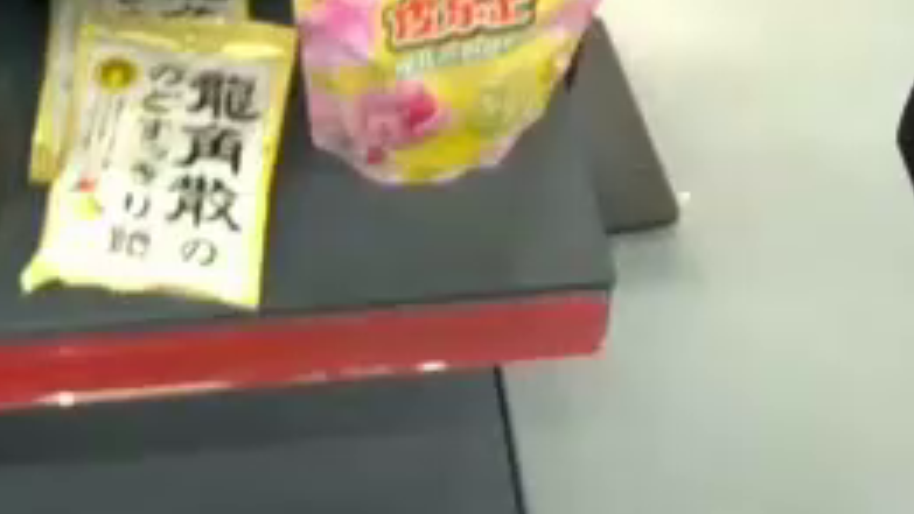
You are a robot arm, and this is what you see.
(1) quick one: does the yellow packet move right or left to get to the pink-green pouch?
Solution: Right
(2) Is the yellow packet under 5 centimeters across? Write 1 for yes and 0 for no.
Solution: 0
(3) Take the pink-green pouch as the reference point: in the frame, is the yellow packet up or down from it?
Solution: Down
